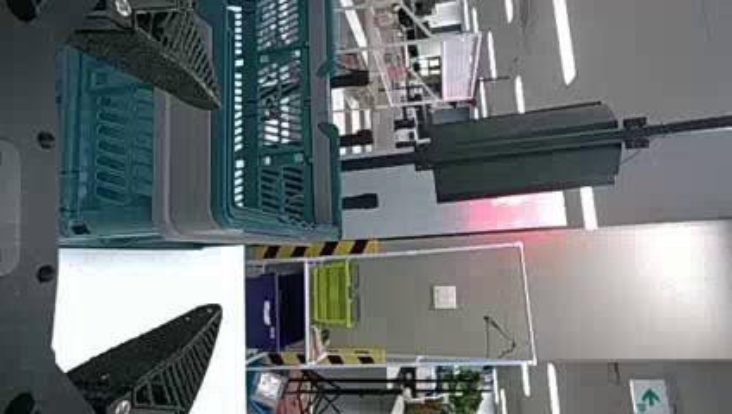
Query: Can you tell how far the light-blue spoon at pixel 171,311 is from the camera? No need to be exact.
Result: I can't find the light-blue spoon in this picture.
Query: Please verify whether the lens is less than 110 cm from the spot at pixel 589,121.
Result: Nope.
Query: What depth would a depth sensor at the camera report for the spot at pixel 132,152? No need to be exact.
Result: 30 cm.
